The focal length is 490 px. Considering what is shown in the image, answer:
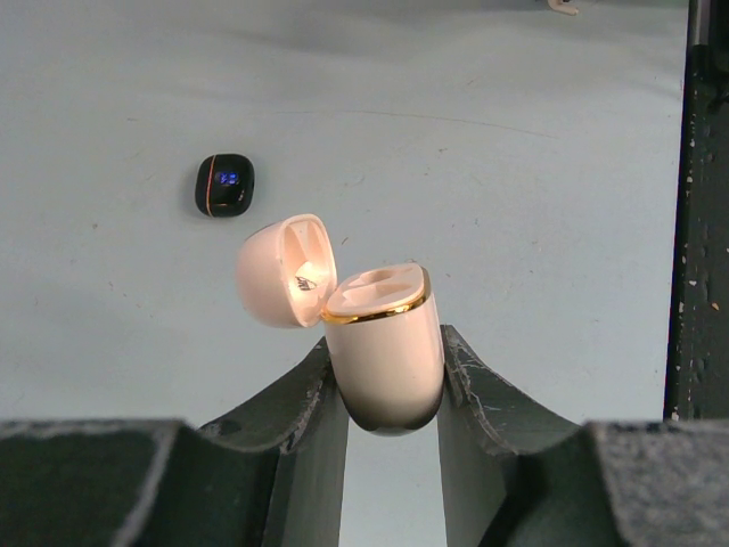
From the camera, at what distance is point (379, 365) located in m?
0.091

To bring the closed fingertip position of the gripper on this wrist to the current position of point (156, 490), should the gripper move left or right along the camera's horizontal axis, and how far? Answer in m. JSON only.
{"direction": "left", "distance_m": 0.026}

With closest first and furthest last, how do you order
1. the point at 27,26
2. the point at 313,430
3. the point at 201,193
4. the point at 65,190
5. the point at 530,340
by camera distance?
the point at 313,430, the point at 530,340, the point at 201,193, the point at 65,190, the point at 27,26

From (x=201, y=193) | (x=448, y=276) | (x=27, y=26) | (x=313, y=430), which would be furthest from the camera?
(x=27, y=26)

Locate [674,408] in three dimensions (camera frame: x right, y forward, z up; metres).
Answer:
(0.205, 0.306, -0.089)

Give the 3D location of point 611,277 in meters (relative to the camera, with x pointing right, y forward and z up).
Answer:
(0.179, 0.342, -0.003)

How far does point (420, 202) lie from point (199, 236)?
0.180m

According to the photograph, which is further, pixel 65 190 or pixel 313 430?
pixel 65 190

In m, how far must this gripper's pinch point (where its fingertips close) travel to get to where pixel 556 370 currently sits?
0.221

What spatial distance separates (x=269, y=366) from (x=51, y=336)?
7.00 inches

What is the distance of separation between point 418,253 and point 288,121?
0.168 metres

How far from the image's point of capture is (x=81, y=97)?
1.560 feet

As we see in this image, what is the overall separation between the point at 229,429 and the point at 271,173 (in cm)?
36.0

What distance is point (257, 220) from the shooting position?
15.83 inches

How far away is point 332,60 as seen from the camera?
1.460 ft

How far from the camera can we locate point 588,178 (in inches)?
14.54

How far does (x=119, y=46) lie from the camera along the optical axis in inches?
19.30

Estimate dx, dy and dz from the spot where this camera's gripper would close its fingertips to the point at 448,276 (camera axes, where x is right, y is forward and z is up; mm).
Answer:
(53, 213, 17)

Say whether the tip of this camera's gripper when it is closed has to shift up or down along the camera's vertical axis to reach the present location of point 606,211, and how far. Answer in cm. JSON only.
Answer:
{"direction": "up", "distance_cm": 6.6}

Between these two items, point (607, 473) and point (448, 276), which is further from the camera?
point (448, 276)

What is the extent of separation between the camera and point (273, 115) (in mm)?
434

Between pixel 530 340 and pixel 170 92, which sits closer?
pixel 530 340

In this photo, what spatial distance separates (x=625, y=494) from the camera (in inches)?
1.15

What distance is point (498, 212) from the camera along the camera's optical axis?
37.2 centimetres

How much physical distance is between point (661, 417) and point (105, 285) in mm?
421

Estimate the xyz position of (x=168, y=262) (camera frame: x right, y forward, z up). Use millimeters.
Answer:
(-155, 402, 9)

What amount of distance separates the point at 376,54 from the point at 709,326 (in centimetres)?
34.7
